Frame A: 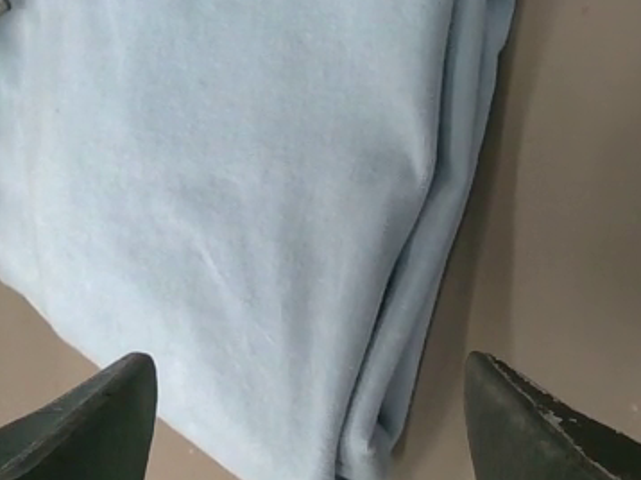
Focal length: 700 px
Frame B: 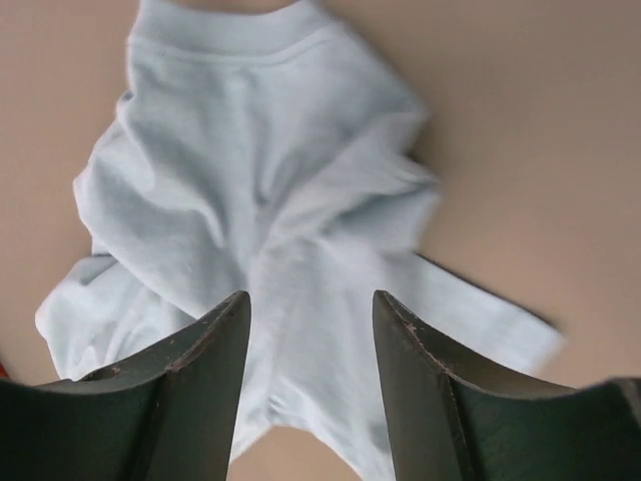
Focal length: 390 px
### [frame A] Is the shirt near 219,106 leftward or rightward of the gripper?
The answer is left.

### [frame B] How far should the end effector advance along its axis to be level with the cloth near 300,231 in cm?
Close to 8.6 cm.

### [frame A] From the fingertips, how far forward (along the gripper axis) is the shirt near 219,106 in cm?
Approximately 9.0 cm.

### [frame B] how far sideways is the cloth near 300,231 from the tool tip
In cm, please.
Just about 0.8 cm to the left.

